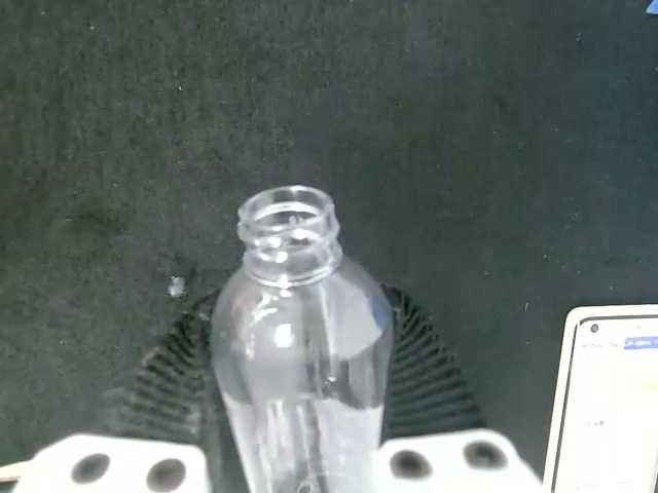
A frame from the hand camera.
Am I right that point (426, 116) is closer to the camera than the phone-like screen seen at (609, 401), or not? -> Yes
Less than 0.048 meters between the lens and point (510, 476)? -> No
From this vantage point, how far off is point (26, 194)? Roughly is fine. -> Roughly 0.20 meters
